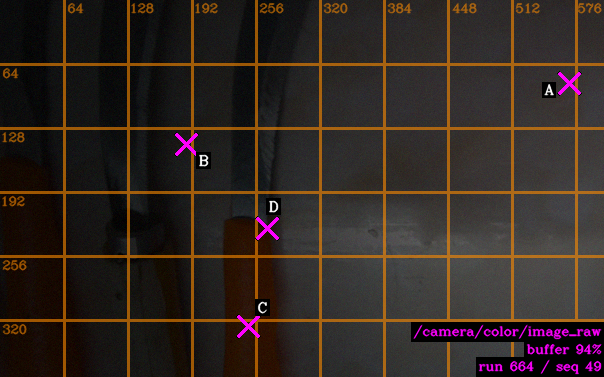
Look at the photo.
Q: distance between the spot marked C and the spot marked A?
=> 0.122 m
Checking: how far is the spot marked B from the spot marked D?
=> 0.037 m
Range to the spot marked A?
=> 0.100 m
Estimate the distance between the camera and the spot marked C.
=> 0.141 m
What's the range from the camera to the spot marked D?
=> 0.135 m
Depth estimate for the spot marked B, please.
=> 0.138 m
